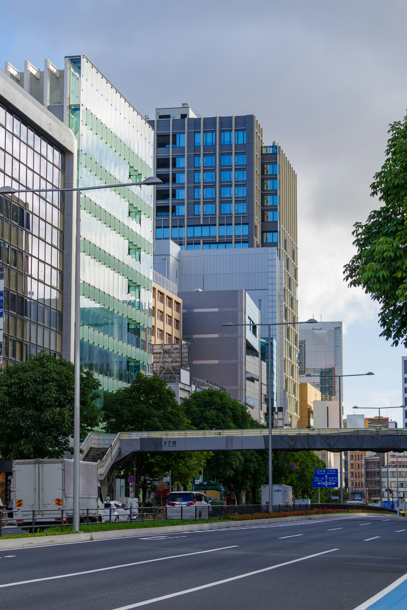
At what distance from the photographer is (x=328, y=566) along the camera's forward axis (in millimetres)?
17688

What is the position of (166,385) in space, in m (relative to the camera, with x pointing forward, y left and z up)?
(59.09, 2.71, -5.87)

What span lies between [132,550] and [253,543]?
5007 mm

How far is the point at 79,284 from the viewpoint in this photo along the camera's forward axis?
30.0 m

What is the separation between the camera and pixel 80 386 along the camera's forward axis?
4497 cm

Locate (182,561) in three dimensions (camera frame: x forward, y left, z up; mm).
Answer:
(18359, 478, -5805)

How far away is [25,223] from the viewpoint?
63.2 metres

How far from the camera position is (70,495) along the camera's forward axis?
35969 millimetres

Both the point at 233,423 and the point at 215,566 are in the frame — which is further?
the point at 233,423

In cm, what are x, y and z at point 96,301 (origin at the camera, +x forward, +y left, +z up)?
(7469, 987, 28)

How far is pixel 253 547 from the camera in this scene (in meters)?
23.8

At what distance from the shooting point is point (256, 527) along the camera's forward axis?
40562mm

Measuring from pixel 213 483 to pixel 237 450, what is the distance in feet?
12.4

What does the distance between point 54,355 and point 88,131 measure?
73.9 feet

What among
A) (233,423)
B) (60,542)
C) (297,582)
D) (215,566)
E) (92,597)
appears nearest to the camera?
(92,597)

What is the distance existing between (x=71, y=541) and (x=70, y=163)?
50666 millimetres

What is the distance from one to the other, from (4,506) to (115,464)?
17619mm

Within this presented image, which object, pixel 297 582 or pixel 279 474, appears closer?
pixel 297 582

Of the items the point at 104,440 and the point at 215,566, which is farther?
the point at 104,440

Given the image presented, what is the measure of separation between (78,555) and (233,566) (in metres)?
4.38

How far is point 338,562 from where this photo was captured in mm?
18656

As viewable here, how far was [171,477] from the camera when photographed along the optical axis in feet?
204

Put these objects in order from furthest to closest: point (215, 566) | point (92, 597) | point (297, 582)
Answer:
1. point (215, 566)
2. point (297, 582)
3. point (92, 597)
